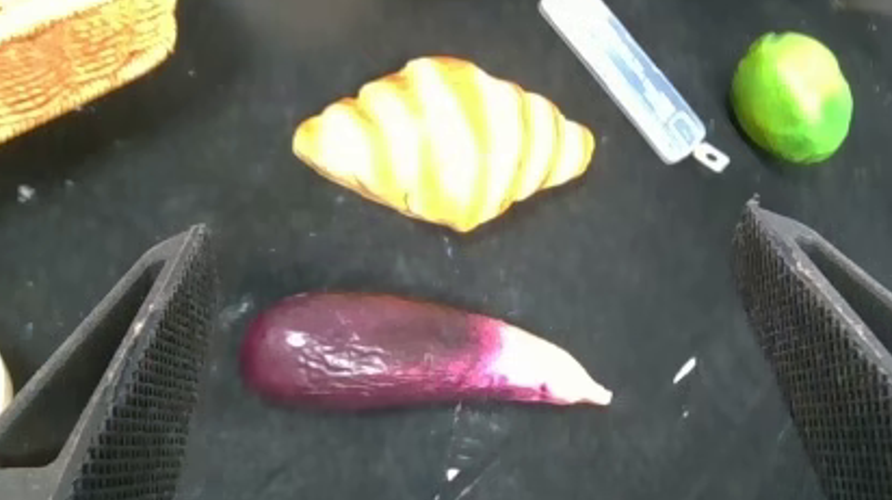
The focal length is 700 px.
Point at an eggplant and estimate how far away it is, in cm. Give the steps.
Position in the image: (347, 351)
Opposite edges: (425, 304), (425, 405)
Size in the image = 405 - 304 = 101 px
True size ~ 4.0 cm
Depth = focal length * true size / size in the image = 700 * 4.0 / 101 = 27.7 cm
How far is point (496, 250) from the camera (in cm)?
34.4
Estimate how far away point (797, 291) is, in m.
0.101
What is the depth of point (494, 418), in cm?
31.3
